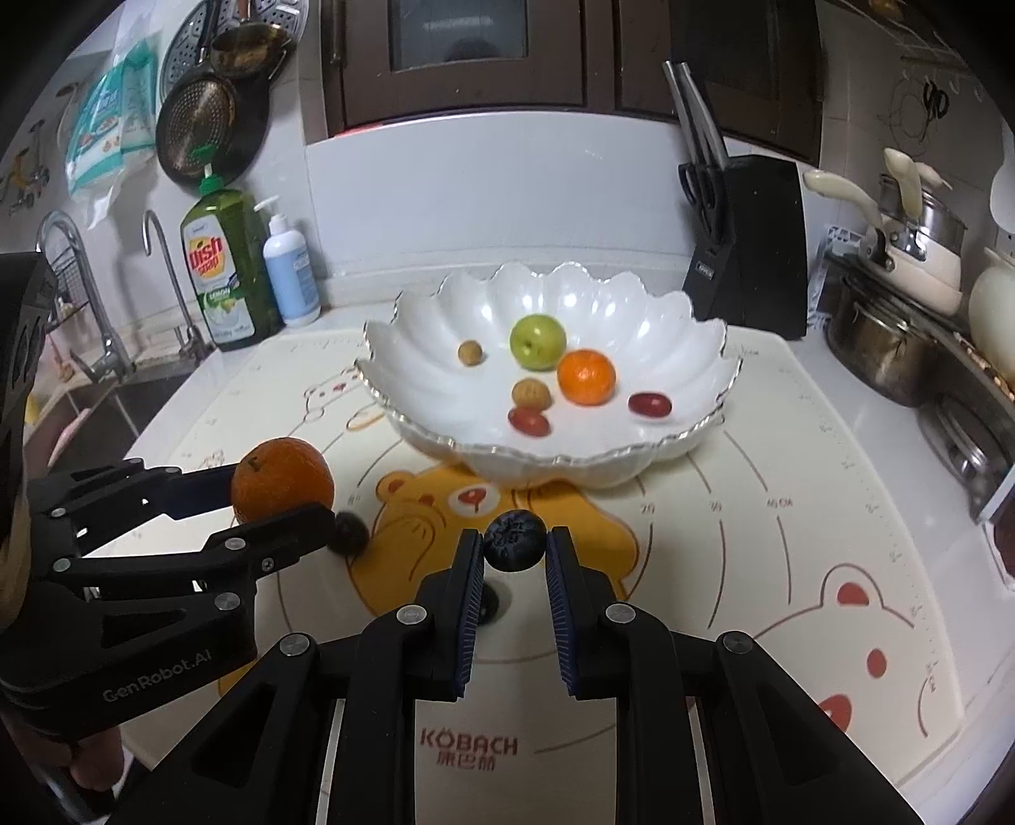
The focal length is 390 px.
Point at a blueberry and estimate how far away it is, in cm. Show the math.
Position in the image: (516, 537)
Edges: (514, 510), (514, 571)
Size in pixels = 571 - 510 = 61 px
True size ≈ 2.0 cm
Distance = focal length * true size / size in pixels = 390 * 2.0 / 61 = 12.8 cm
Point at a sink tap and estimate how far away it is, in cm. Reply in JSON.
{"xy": [191, 348], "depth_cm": 43.2}
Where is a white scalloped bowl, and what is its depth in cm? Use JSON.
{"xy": [449, 408], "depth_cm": 30.4}
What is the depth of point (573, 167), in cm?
39.6
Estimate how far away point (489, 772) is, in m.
0.126
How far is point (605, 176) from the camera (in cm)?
40.1
